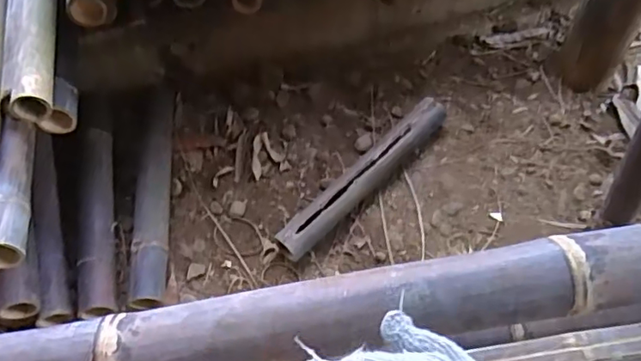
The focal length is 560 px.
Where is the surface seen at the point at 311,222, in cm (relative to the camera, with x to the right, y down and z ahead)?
(-1.7, 7.7, 103.0)

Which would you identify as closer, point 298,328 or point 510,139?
point 298,328

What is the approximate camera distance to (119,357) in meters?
0.455

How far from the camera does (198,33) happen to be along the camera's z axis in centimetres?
120.0

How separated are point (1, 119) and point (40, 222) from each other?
0.229m

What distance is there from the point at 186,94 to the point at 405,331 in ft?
3.372

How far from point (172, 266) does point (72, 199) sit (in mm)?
232

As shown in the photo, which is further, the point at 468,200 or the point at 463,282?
the point at 468,200

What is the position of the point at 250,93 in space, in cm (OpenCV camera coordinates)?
(-15.6, -19.5, 123.8)

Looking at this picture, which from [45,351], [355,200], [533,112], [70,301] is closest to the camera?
[45,351]

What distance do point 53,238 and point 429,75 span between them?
0.844 metres

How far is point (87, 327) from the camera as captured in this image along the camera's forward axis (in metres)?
0.476

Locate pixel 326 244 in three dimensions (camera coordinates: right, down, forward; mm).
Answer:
(11, 123, 1062)

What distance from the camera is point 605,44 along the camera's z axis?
108.4cm

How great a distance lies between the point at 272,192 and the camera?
1.113 m

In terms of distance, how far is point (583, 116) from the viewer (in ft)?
3.810

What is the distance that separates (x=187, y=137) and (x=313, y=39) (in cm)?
35.3

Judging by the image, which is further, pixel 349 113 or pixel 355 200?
pixel 349 113

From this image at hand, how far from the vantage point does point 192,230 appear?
1.075 metres

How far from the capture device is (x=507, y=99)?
3.942 feet

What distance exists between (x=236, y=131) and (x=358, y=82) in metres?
0.295

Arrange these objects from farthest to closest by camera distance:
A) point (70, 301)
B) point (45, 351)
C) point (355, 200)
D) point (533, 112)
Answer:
point (533, 112) → point (355, 200) → point (70, 301) → point (45, 351)

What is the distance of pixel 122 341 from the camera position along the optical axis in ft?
1.514
